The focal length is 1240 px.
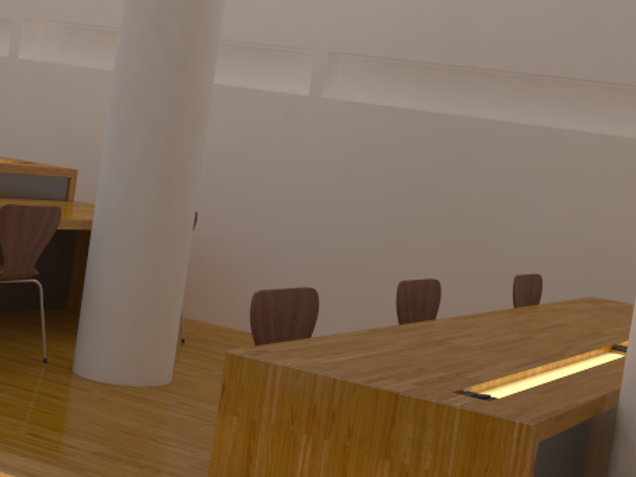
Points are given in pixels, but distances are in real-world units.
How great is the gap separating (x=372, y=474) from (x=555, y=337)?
1.45 metres

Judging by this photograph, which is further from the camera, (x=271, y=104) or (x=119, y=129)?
(x=271, y=104)

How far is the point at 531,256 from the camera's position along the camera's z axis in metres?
6.33

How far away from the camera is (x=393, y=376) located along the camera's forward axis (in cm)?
285

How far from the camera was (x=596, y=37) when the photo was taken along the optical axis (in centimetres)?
618

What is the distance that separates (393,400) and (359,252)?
4107mm

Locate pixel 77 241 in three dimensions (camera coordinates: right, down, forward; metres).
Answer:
(-1.35, 0.01, 7.04)

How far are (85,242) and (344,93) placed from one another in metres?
1.69

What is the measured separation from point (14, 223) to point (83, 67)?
2723mm

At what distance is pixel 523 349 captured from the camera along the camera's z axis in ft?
11.9

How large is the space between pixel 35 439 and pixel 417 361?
1.65 m

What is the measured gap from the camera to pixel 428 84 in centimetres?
684

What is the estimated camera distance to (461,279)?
651 cm

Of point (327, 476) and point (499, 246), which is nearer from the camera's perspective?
point (327, 476)

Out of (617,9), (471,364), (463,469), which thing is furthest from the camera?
(617,9)

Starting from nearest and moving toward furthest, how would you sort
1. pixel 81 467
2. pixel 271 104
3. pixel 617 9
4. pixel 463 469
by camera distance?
pixel 463 469, pixel 81 467, pixel 617 9, pixel 271 104

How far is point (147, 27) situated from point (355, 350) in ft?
7.97

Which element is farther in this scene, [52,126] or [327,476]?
[52,126]

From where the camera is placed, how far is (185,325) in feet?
23.2

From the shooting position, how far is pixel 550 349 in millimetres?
3713

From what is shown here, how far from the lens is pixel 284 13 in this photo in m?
7.02

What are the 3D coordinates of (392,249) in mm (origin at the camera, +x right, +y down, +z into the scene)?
(402, 60, 6703)

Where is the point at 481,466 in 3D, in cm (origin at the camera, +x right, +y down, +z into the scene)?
(34, 48, 260)
